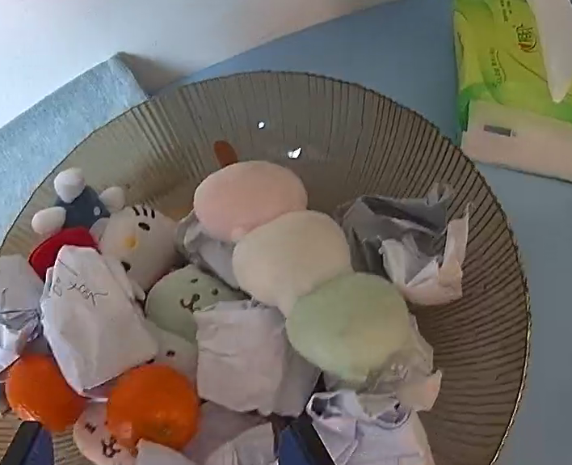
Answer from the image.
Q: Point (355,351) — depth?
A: 0.178 metres
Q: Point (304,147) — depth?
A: 0.283 metres
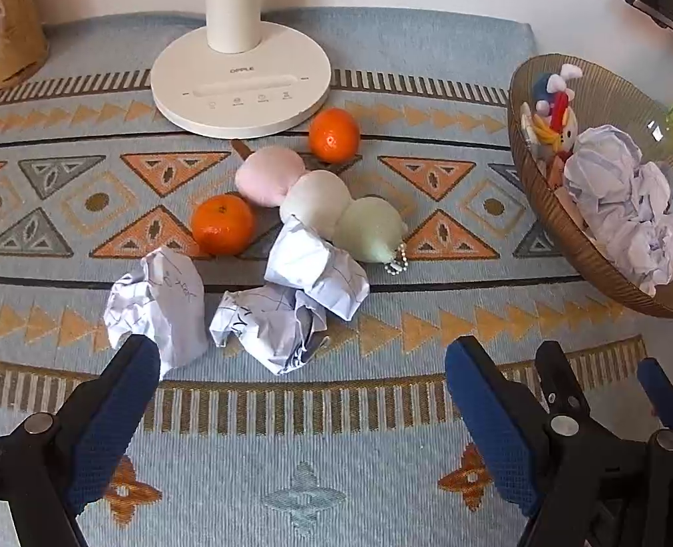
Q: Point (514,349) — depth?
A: 0.258 metres
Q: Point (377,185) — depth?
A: 0.297 metres
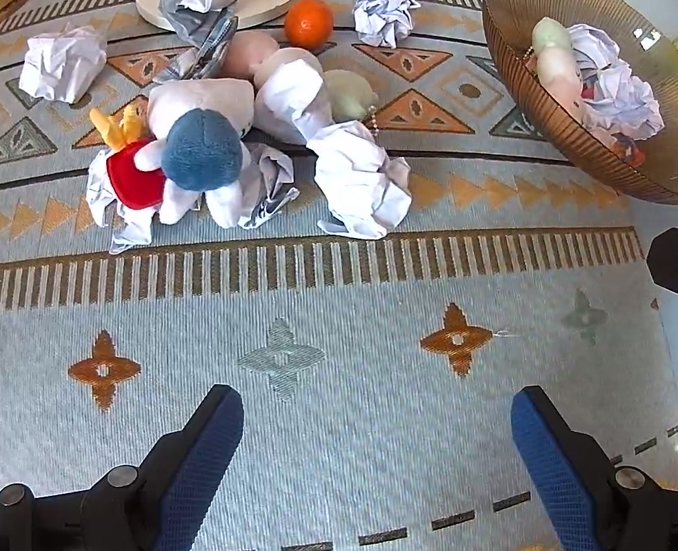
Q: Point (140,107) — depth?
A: 0.258 metres
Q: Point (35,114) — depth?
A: 0.244 metres
